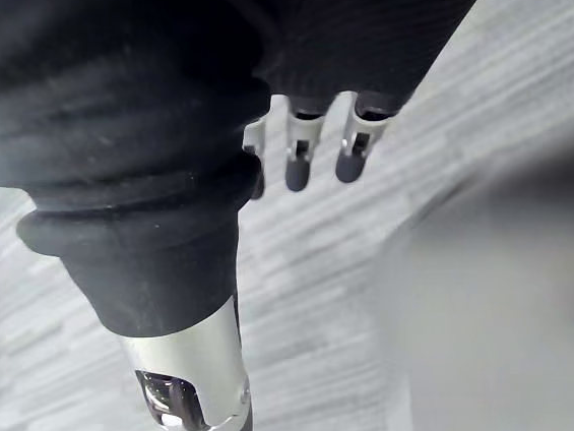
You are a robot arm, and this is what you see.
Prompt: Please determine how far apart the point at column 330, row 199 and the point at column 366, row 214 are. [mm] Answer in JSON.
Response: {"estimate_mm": 75}

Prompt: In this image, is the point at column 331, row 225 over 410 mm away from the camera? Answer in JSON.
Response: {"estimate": true}

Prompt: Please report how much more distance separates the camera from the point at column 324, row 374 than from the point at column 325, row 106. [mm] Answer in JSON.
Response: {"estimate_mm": 436}

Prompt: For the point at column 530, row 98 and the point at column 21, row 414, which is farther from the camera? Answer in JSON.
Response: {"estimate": "point at column 21, row 414"}

